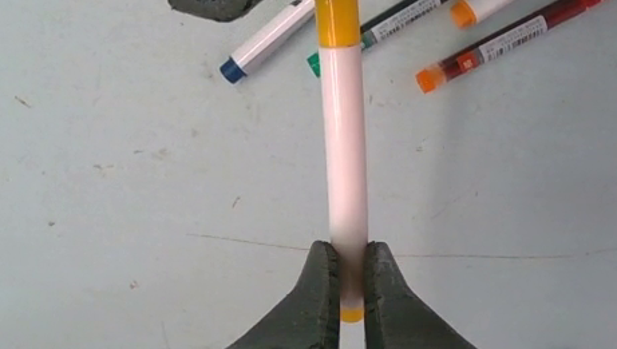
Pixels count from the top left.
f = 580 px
closest to lens, point [332, 103] or point [268, 240] ... point [332, 103]
point [329, 102] → point [268, 240] length (mm) ... 153
distance camera to point [320, 313] (mm) ... 95
